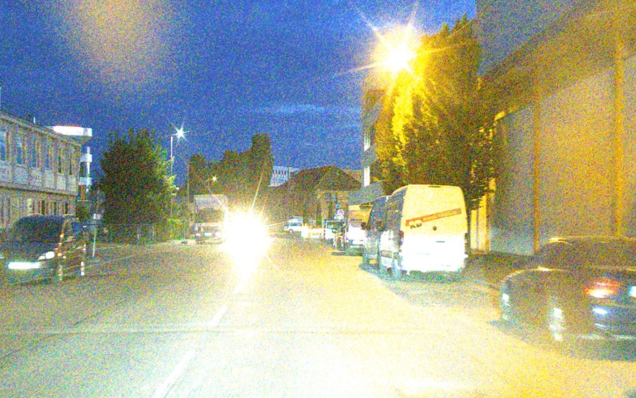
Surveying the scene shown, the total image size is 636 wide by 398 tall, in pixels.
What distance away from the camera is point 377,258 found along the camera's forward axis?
3380 centimetres

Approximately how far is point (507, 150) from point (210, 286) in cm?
2134

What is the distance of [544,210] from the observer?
3360cm

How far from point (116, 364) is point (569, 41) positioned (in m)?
23.6

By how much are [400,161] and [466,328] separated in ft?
113

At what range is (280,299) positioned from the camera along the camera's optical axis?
59.1 feet

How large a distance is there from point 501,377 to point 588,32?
71.2ft

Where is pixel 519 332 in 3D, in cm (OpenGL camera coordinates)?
(290, -184, -1292)

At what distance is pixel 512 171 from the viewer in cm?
3822

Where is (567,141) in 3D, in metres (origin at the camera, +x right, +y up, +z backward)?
(8.55, 1.88, -30.96)

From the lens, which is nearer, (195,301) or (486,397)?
(486,397)

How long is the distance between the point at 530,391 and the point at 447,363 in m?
1.64

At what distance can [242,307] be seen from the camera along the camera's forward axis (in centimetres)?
1615

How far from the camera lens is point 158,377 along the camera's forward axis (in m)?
8.73

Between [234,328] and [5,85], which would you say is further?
[5,85]

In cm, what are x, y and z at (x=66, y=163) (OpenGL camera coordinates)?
(-1710, 231, -6057)

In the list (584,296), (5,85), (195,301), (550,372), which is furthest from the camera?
(5,85)

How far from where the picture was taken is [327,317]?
14.4 meters

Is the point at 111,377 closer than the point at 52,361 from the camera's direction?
Yes

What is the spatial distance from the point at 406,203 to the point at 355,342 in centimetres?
1366

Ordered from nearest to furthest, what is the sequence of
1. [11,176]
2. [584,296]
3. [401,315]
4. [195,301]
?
[584,296] → [401,315] → [195,301] → [11,176]

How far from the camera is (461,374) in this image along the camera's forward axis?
9043mm

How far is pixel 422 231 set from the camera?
2472cm
